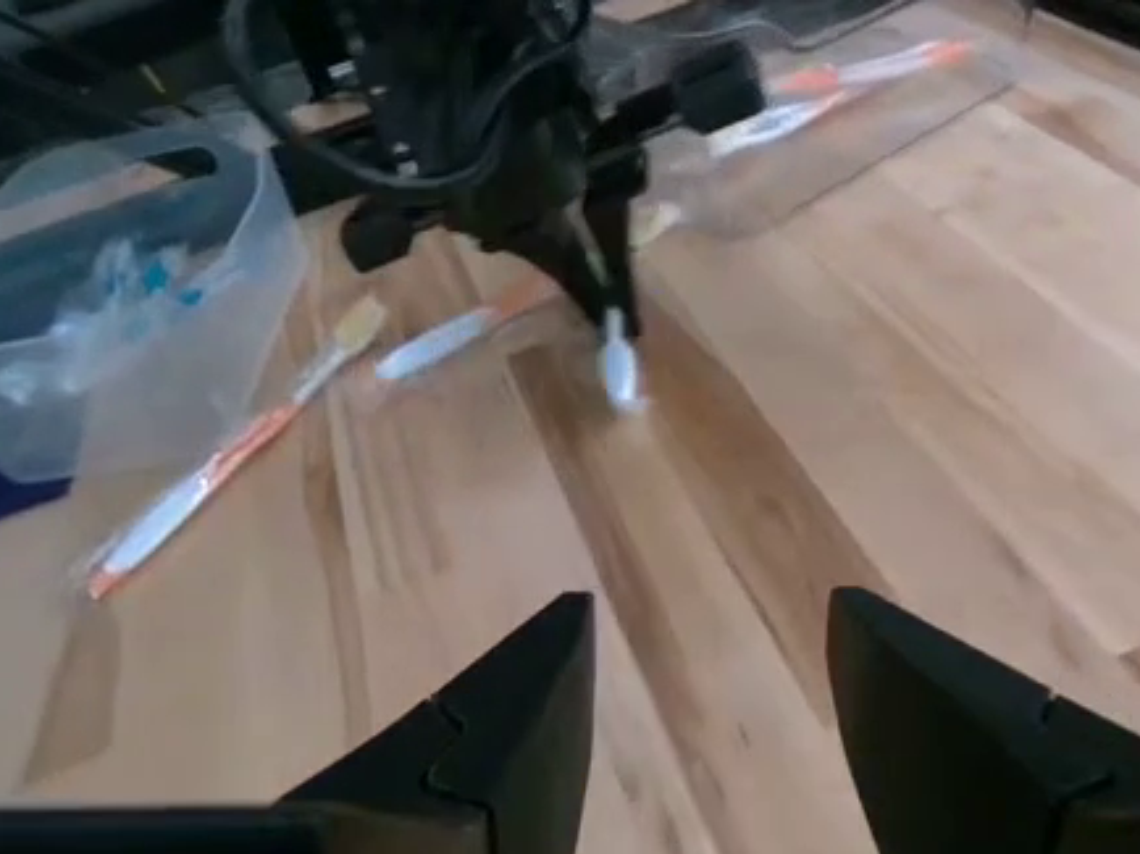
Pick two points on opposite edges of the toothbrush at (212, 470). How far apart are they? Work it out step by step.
Physical size ≈ 18.2 cm
Edges: (87, 590), (381, 309)
Apparent size = √((381 − 87)² + (590 − 309)²) = 407 px
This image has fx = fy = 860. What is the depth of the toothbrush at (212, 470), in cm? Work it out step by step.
Depth = focal length × physical size ÷ apparent size = 860 × 18.2 ÷ 407 = 38.5 cm
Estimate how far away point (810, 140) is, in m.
0.478
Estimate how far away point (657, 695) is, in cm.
27.3
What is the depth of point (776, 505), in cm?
31.6
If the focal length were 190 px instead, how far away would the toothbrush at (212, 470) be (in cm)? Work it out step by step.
Depth = focal length × physical size ÷ apparent size = 190 × 18.2 ÷ 407 = 8.5 cm
